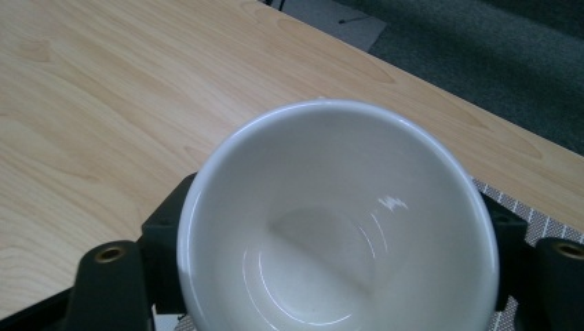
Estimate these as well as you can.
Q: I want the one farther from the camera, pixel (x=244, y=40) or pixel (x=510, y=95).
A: Pixel (x=510, y=95).
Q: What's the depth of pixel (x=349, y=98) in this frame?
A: 11.0 in.
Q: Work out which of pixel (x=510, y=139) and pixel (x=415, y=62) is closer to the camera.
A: Pixel (x=510, y=139).
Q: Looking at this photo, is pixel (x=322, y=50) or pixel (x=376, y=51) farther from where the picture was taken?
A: Pixel (x=376, y=51).
